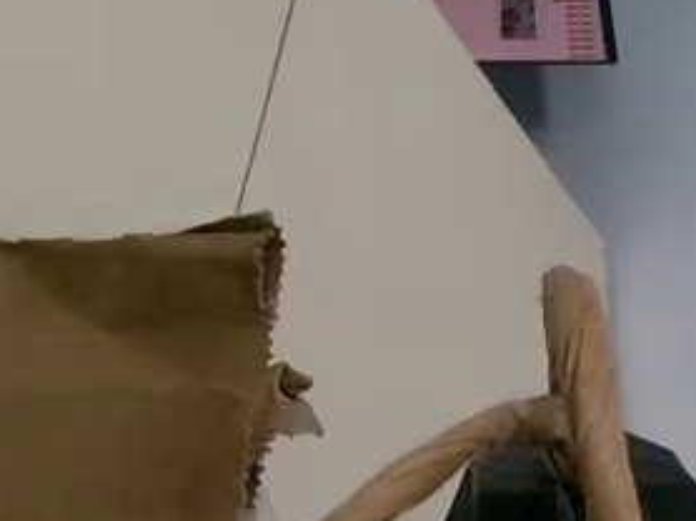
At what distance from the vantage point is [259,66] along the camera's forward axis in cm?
48.4

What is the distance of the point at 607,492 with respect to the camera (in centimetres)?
6.8

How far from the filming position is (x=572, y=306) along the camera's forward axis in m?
0.085

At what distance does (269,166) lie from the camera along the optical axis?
18.02 inches

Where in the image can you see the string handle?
(604,519)
